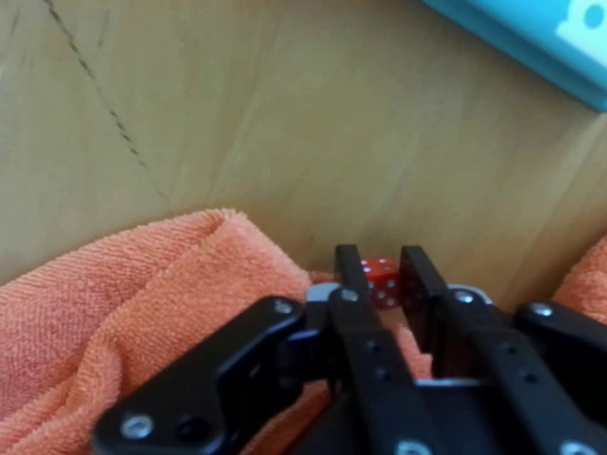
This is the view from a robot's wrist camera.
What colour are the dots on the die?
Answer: The dots on the die are white.
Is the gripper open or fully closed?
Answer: The gripper is partly open, with its fingers on either side of a small object.
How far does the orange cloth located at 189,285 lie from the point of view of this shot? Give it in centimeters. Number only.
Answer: 16.0
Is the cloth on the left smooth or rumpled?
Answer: The cloth on the left is rumpled, with visible folds.
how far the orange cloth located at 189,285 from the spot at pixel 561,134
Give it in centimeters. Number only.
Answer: 14.6
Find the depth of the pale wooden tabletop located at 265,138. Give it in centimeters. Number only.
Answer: 16.4
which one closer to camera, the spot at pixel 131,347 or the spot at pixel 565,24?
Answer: spot at pixel 565,24
